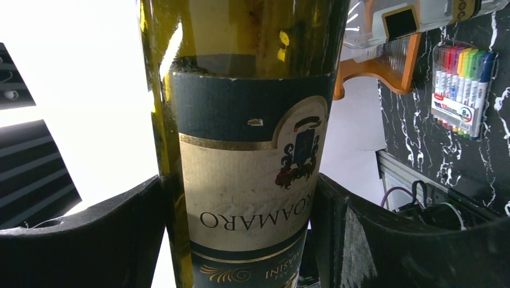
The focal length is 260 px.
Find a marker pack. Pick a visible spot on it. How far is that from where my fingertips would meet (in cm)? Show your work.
Where the fingertips would meet: pixel (241, 177), depth ≈ 14.9 cm
Marker pack: pixel (464, 62), depth ≈ 39.4 cm
Forward = object depth - fingertip depth = 39.4 - 14.9 = 24.5 cm
Right of the fingertips ≈ 32.8 cm
Down from the fingertips ≈ -14.6 cm
Straight-line distance = √(forward² + right² + down²) = √(24.5² + 32.8² + (-14.6)²) = 43.5 cm
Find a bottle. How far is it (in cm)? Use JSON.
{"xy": [241, 54], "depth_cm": 7.1}
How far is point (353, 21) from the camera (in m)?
0.317
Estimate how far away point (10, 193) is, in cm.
182.6
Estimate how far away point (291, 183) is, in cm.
9.4
